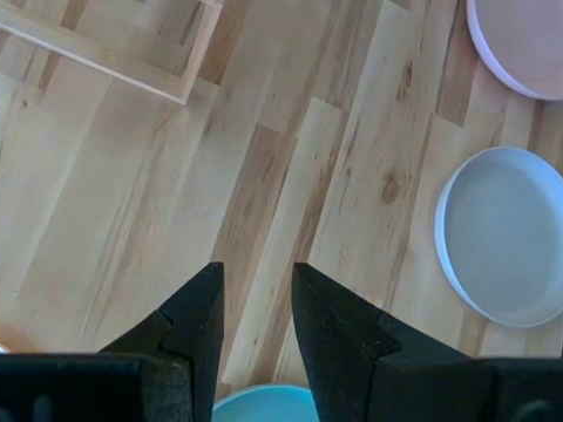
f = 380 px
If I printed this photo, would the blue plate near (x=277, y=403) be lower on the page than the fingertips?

yes

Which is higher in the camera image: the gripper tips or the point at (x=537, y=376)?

the gripper tips

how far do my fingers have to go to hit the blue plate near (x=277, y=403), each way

3.1 cm right / 21.0 cm down / 15.5 cm forward

